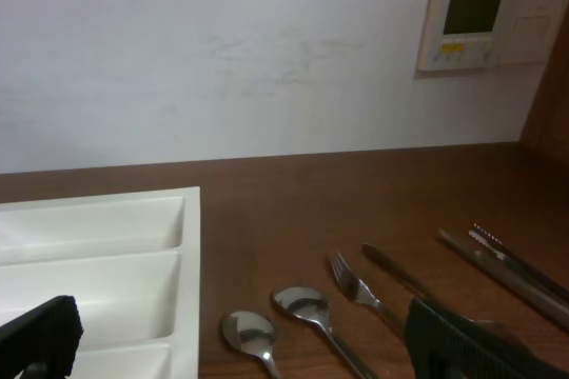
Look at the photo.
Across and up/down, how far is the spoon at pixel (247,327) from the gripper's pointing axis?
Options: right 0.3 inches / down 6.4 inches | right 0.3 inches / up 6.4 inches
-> right 0.3 inches / down 6.4 inches
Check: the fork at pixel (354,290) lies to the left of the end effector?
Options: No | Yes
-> No
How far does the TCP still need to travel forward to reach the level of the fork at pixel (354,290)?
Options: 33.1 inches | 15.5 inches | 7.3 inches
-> 7.3 inches
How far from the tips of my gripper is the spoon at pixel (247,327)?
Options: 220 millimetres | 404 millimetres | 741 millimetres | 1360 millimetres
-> 220 millimetres
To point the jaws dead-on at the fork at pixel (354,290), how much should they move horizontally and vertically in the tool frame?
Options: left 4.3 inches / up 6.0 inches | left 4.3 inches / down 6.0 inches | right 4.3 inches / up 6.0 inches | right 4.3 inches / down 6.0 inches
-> right 4.3 inches / down 6.0 inches
